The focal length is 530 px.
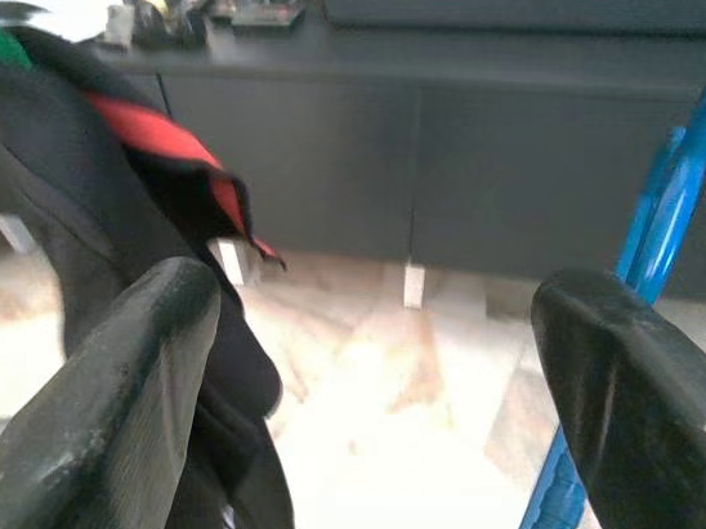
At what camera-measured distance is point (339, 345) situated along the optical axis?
1.074m

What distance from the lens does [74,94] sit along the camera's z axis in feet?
0.551

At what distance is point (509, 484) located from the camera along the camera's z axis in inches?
33.89

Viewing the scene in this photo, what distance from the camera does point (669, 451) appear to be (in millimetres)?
62

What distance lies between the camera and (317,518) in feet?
2.736

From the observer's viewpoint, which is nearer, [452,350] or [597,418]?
[597,418]

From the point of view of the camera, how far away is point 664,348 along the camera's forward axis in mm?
68

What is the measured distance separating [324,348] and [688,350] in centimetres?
101.9

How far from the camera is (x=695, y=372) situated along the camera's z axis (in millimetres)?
65

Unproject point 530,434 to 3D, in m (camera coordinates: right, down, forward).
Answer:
(0.309, 0.297, 0.922)

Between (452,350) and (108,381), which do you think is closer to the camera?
(108,381)

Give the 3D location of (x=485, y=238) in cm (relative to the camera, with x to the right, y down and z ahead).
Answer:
(20.9, -4.1, 84.2)

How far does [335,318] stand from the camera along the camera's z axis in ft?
3.695

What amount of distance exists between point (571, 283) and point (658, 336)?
2.3cm

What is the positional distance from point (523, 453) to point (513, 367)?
175 millimetres

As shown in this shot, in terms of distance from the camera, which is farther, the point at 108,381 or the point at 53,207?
the point at 53,207

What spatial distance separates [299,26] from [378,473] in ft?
2.394

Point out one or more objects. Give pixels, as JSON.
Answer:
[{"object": "blue hanger", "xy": [665, 207]}]
